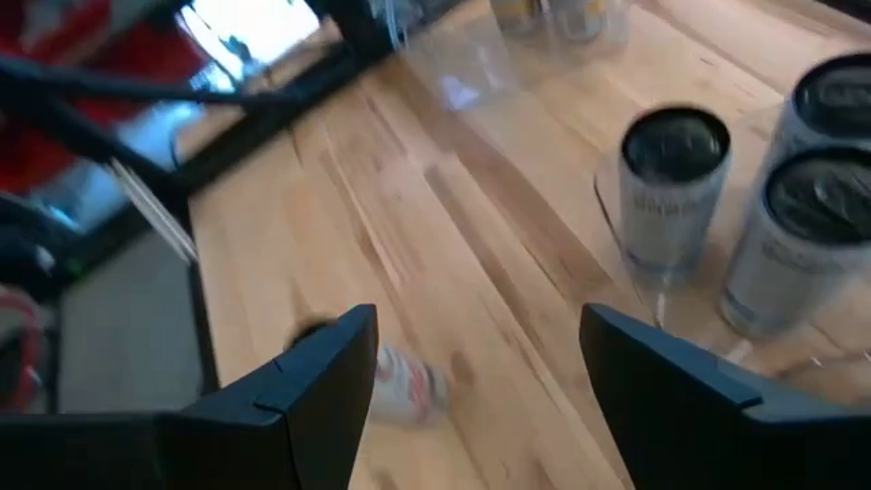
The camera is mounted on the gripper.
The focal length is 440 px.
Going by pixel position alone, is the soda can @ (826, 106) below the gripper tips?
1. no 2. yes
1. no
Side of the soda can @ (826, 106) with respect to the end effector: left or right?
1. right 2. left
1. right
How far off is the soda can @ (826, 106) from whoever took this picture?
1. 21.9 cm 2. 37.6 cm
1. 21.9 cm
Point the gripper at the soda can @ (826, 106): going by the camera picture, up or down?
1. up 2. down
1. up
